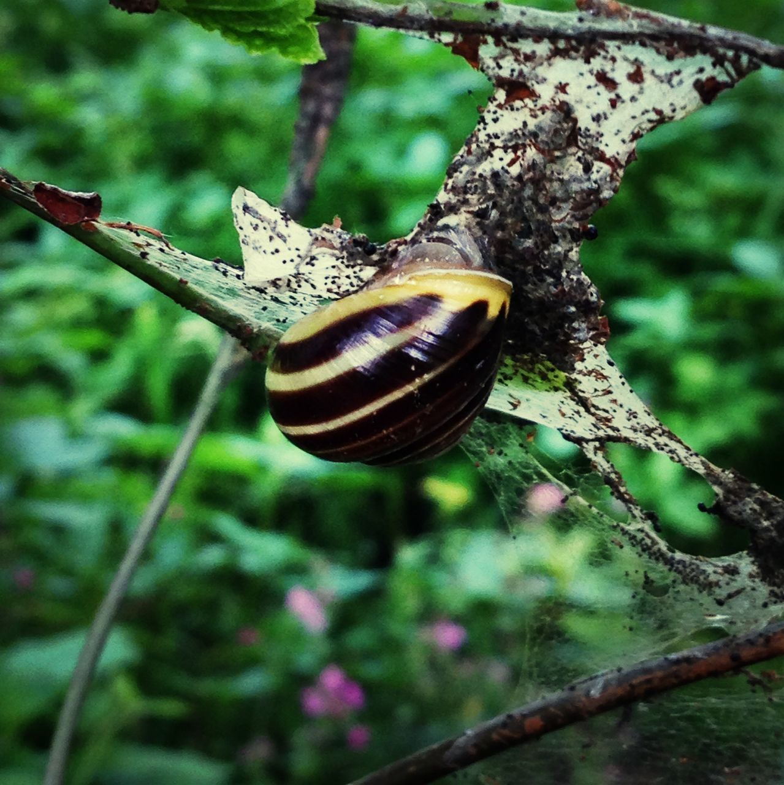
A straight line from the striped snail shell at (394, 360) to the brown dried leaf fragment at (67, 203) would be 2.9 cm long.
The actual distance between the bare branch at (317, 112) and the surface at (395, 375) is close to 4.0 cm.
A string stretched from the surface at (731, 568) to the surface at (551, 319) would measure 2.8 cm.
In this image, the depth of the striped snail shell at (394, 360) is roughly 9.6 cm.
